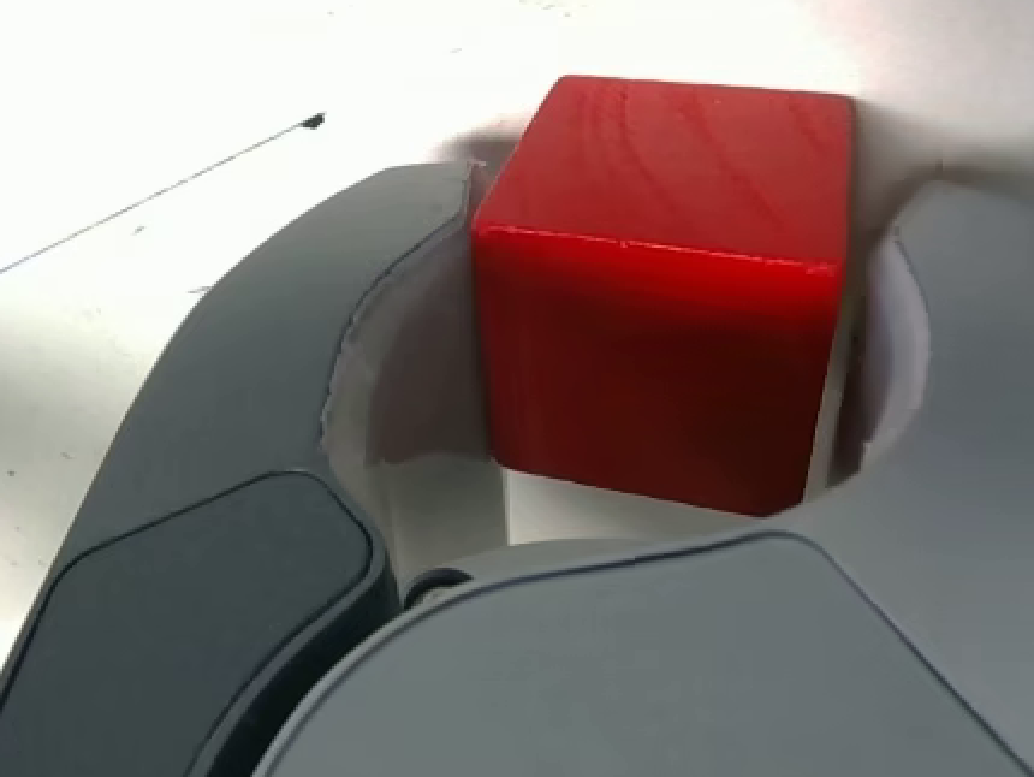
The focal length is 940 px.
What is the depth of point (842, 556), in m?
0.060
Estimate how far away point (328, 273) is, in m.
0.097
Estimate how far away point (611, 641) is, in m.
0.057
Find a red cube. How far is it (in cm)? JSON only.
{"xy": [660, 234], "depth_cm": 10.2}
